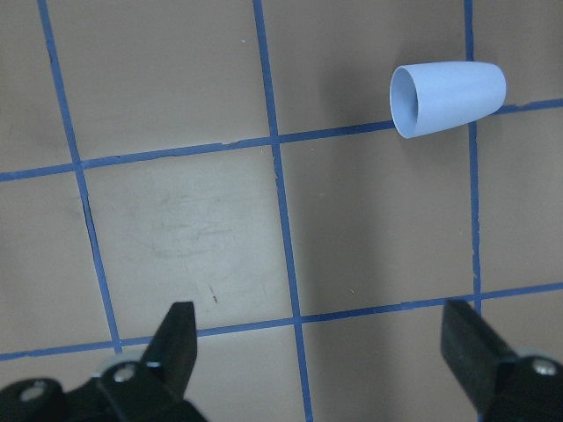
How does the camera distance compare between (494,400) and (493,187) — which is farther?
(493,187)

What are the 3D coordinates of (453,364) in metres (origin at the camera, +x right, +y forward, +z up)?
(0.054, 0.135, -0.051)

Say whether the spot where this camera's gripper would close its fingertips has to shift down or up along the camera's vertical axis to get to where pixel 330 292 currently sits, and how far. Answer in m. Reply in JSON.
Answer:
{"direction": "down", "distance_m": 0.069}

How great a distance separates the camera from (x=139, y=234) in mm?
509

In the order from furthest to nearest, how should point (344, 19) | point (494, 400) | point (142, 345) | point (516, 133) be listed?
point (142, 345)
point (516, 133)
point (344, 19)
point (494, 400)

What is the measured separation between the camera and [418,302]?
21.25 inches

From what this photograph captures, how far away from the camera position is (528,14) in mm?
472

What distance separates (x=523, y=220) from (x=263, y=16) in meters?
0.405

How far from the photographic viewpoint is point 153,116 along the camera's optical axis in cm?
48.1

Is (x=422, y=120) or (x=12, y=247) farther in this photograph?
(x=12, y=247)

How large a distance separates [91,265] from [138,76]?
0.785 feet

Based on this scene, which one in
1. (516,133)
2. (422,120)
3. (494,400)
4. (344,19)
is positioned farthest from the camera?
(516,133)

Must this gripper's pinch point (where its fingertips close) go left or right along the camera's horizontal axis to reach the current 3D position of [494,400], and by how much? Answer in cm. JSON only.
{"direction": "right", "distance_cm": 2.9}

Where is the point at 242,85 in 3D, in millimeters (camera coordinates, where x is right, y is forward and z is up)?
(-54, 477, 143)

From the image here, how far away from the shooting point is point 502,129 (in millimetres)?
498

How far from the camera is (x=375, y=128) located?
49.3 centimetres

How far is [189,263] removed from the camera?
1.701 ft

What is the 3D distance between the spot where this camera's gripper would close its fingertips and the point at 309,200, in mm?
352

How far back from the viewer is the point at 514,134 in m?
0.499

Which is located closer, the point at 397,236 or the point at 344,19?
the point at 344,19

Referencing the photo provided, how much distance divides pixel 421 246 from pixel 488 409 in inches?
18.33

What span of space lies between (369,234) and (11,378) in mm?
509

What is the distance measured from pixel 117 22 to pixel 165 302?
1.111 ft

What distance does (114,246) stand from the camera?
51.1 centimetres

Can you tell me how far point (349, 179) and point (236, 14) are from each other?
0.756 ft

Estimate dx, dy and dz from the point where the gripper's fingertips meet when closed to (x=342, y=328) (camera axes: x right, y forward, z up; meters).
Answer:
(0.060, 0.385, -0.119)

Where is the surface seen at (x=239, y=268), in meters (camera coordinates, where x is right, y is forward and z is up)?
(-0.062, 0.522, -0.075)
